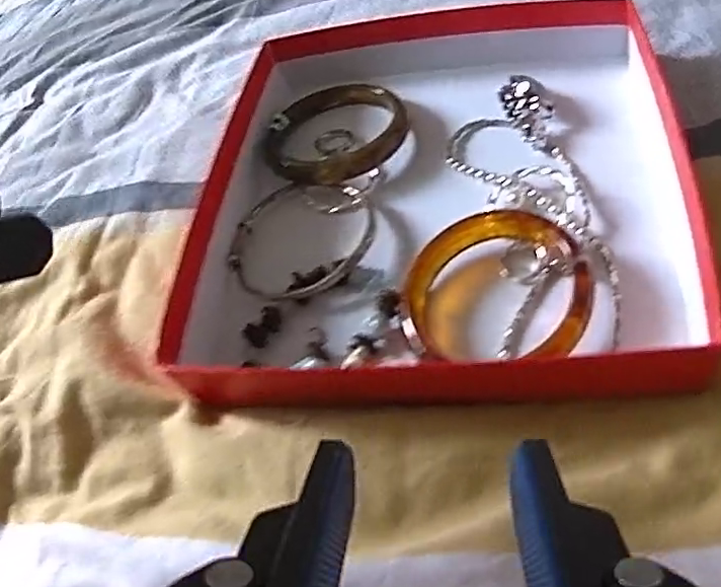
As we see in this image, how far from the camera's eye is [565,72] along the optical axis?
0.305 meters

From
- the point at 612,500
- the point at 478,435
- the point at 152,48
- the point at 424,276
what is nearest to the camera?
the point at 612,500

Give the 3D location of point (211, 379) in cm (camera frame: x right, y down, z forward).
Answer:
(-5.5, 3.1, 22.4)

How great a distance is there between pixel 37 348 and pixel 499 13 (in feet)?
0.961

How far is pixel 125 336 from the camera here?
278 millimetres

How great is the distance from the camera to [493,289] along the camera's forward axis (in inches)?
9.71

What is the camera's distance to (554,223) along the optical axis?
235 mm

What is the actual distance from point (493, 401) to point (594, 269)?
2.87 inches

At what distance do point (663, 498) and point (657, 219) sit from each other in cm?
12.1

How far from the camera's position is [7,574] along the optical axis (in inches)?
8.51

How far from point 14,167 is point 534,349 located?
38.9 centimetres

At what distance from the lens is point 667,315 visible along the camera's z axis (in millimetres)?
215

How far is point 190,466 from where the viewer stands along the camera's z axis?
23.2cm

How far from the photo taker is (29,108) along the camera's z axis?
0.458 m

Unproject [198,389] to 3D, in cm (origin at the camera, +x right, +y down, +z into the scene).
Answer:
(-6.2, 3.7, 23.2)

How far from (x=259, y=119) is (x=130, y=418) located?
167mm

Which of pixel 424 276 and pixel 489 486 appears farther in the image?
pixel 424 276

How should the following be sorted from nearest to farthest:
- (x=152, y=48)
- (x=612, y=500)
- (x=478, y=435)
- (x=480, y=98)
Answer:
(x=612, y=500), (x=478, y=435), (x=480, y=98), (x=152, y=48)

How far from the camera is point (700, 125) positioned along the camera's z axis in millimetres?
260

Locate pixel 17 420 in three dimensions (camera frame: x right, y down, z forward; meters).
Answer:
(-0.166, 0.059, 0.262)

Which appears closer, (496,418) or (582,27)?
(496,418)

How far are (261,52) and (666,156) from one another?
0.220 metres

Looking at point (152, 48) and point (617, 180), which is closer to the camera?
point (617, 180)
